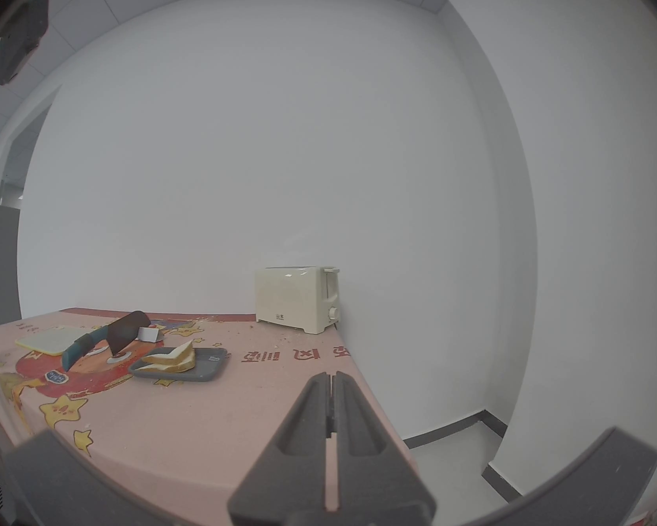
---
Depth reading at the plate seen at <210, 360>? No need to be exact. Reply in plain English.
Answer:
Looks like 313 mm.
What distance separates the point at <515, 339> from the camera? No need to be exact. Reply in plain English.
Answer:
It's roughly 798 mm from the lens.
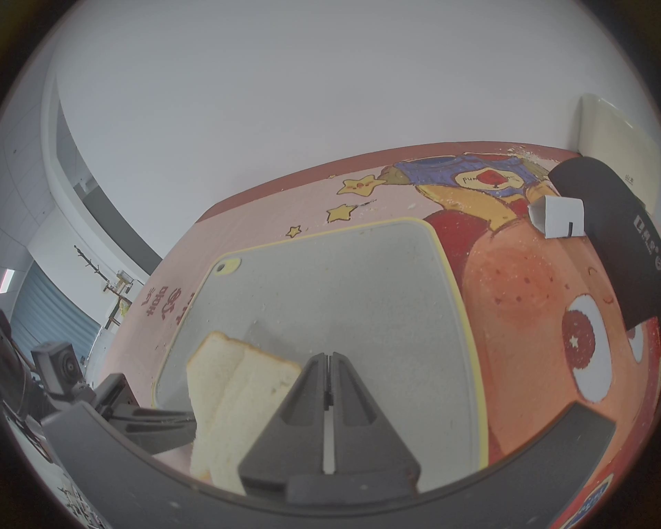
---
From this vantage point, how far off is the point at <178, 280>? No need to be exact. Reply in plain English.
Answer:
Its depth is about 245 mm.
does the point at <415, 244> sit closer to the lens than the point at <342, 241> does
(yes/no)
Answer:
Yes
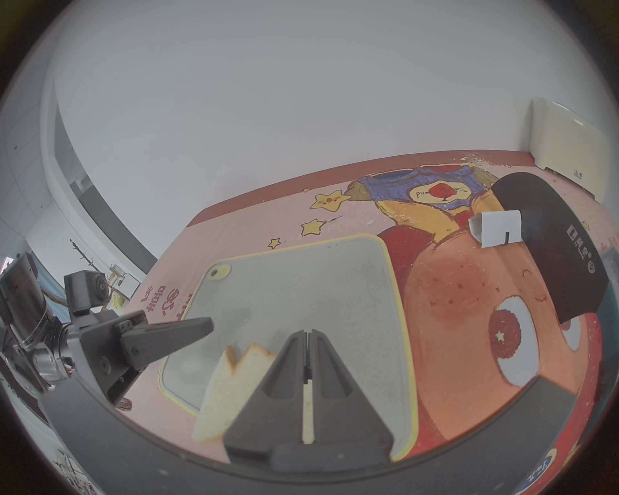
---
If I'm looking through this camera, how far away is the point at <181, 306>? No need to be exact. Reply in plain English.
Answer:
It's about 209 mm away.
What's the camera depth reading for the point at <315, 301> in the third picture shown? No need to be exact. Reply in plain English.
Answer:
Roughly 149 mm.
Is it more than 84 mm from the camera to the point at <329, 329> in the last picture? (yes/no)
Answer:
Yes
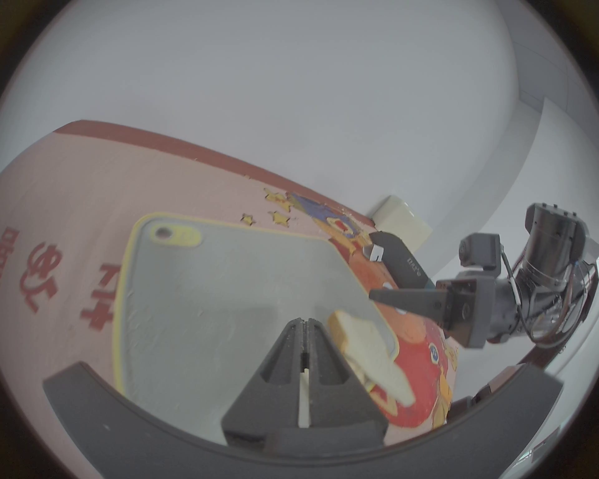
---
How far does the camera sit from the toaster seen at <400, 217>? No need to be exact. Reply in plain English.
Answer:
About 595 mm.
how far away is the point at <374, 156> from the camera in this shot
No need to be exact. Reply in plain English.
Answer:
I'd say 492 mm.
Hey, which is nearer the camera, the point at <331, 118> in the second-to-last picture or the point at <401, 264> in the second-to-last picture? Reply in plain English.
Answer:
Closer: the point at <401, 264> in the second-to-last picture
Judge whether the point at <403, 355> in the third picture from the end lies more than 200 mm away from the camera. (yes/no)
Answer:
No
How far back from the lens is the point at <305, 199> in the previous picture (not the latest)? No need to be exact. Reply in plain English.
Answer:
Approximately 304 mm.
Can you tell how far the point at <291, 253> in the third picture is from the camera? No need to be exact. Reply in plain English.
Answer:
About 207 mm from the camera.
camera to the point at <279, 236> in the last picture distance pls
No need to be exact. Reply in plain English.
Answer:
Maybe 210 mm.
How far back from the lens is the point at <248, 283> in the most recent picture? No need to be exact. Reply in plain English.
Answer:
That's 131 mm.
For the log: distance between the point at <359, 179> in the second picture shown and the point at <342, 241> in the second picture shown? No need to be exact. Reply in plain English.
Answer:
Looks like 142 mm.
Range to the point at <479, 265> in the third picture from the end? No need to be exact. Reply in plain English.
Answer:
About 104 mm.
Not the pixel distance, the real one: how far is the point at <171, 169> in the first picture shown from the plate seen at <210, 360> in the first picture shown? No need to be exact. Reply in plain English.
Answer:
Roughly 749 mm in a straight line.
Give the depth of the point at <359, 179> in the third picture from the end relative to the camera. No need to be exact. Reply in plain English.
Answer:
252 mm or so.
